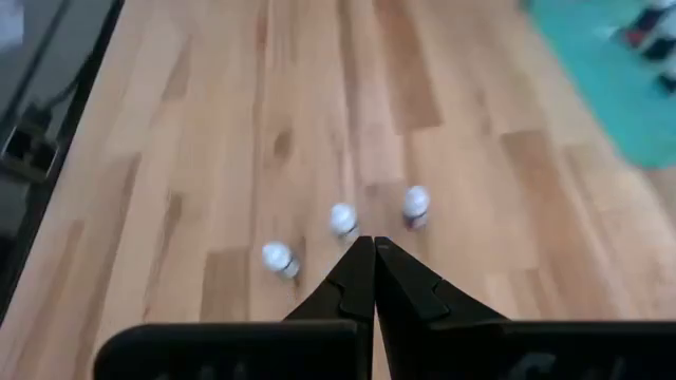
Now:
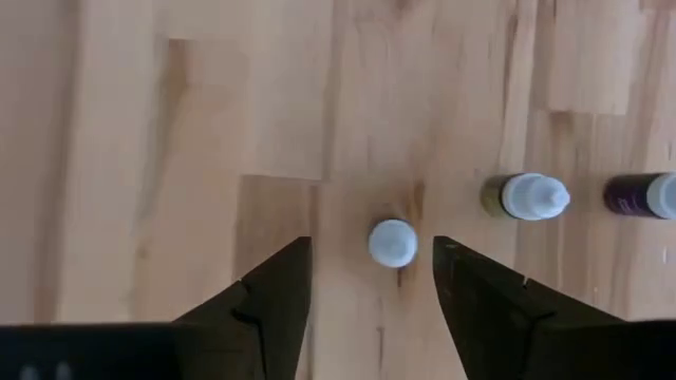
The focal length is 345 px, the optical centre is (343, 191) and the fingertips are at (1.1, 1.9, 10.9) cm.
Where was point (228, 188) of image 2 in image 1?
[199, 261]
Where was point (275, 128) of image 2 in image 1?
[225, 224]
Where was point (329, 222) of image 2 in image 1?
[254, 266]
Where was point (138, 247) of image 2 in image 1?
[145, 307]
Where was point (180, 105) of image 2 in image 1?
[176, 225]
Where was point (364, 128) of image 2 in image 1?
[271, 213]
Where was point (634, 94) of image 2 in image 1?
[404, 170]
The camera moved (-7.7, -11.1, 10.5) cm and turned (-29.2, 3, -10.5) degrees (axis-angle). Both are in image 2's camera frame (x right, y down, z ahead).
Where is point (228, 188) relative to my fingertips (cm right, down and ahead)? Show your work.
Match in image 1: (199, 261)
Lens distortion: small
Without the rotation = (199, 261) rotated by (29.2, -3, 10.5) degrees = (175, 49)
Shift in y = 49 - 188 = -139 px
Pixels from centre = 49 - 191 = -142 px
Depth = (focal length × move down - pixels from centre × move ahead) / shift = (345 × (-11.1) - (-142) × 10.5) / (-139) = (-3829.5 - (-1491)) / (-139) = -2338.5 / (-139) = 16.8 cm
Right of the camera = (x - centre x) × depth / focal length = (228 - 343) × 16.8 / 345 = -5.6 cm
Down from the camera = (y - centre y) × depth / focal length = (188 - 191) × 16.8 / 345 = -0.1 cm
From the fingertips = (right, down, depth) - fingertips = (-5.6, -0.1, 16.8) - (1.1, 1.9, 10.9) = (-6.7, -2.0, 5.9) cm
Between the fingers? no
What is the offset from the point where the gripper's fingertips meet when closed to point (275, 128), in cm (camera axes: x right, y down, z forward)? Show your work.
Match in image 1: (225, 224)
Lens distortion: small
Without the rotation = (225, 224) rotated by (29.2, -3, 10.5) degrees = (203, 11)
Shift in y = 11 - 128 = -117 px
Pixels from centre = 11 - 191 = -180 px
Depth = (focal length × move down - pixels from centre × move ahead) / shift = (345 × (-11.1) - (-180) × 10.5) / (-117) = (-3829.5 - (-1890)) / (-117) = -1939.5 / (-117) = 16.6 cm
Right of the camera = (x - centre x) × depth / focal length = (275 - 343) × 16.6 / 345 = -3.3 cm
Down from the camera = (y - centre y) × depth / focal length = (128 - 191) × 16.6 / 345 = -3.0 cm
From the fingertips = (right, down, depth) - fingertips = (-3.3, -3.0, 16.6) - (1.1, 1.9, 10.9) = (-4.4, -4.9, 5.7) cm
Between the fingers? no
